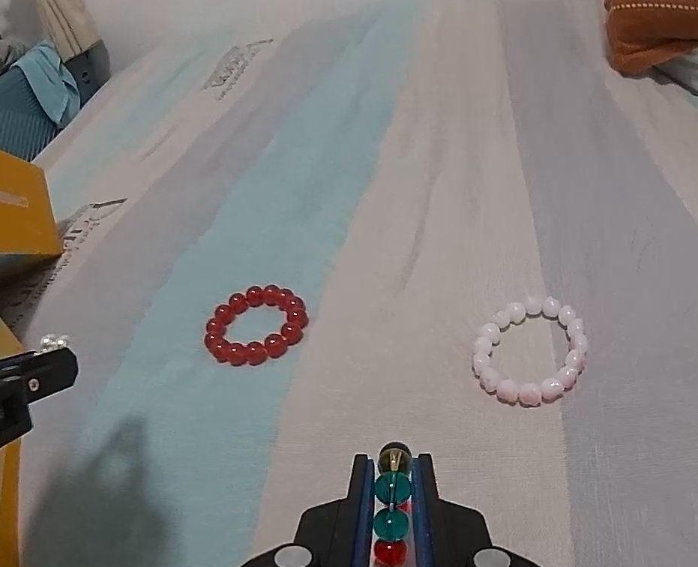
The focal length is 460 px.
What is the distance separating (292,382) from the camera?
268 mm

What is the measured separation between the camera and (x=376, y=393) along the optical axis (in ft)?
0.82

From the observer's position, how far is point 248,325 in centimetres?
31.4

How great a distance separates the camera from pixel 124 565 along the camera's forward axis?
0.20m

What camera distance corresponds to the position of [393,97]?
1.954 ft

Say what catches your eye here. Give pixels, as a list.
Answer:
- multicoloured bracelet [390,529]

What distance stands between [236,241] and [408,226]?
151 mm

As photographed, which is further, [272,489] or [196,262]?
[196,262]

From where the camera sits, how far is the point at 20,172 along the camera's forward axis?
0.42 metres

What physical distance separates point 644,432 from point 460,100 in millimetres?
480

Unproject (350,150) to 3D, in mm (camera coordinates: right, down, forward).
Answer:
(0, -147, 495)

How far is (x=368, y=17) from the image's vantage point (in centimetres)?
91.8

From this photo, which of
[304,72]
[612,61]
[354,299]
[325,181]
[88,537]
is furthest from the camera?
[304,72]

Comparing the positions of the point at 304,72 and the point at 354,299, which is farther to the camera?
the point at 304,72

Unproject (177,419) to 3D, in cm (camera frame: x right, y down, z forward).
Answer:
(-10.8, 8.0, 26.4)

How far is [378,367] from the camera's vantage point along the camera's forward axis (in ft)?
0.86

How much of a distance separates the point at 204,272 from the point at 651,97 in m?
0.63

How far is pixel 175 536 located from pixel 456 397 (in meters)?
0.17
